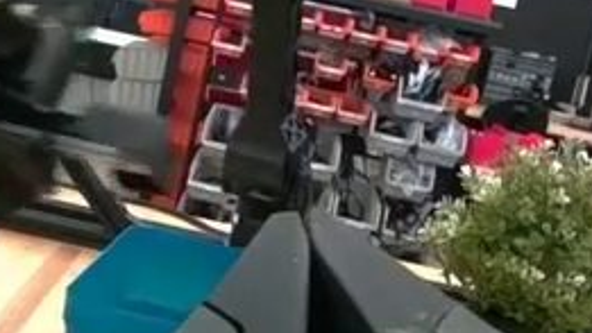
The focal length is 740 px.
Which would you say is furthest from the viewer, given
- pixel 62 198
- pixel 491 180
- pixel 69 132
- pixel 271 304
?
pixel 62 198

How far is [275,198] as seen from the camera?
2.423ft

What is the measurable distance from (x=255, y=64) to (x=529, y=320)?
12.57 inches

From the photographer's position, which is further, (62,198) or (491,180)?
(62,198)

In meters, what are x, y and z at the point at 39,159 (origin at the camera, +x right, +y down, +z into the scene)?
(-0.112, -0.003, 0.311)

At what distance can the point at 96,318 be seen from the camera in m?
0.480

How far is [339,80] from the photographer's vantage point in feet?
7.444

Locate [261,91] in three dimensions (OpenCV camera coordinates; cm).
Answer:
(-3.4, -7.2, 69.6)

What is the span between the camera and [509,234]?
22.22 inches

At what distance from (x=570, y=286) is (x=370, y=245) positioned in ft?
1.628

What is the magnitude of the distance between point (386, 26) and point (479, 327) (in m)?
2.230

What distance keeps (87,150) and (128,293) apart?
0.373 m

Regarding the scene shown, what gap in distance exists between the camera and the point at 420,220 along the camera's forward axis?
2306 millimetres

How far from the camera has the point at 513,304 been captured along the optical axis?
570mm

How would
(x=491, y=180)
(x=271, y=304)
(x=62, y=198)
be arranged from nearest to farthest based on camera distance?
(x=271, y=304) < (x=491, y=180) < (x=62, y=198)

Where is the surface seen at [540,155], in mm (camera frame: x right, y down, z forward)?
(192, -10, 599)

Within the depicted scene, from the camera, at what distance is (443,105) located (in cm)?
222.5

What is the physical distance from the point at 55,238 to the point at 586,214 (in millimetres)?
498

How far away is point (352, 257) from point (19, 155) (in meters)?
0.249

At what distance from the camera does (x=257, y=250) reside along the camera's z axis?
0.091 metres

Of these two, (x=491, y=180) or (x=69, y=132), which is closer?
(x=69, y=132)

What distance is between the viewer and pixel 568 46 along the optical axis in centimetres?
418.1
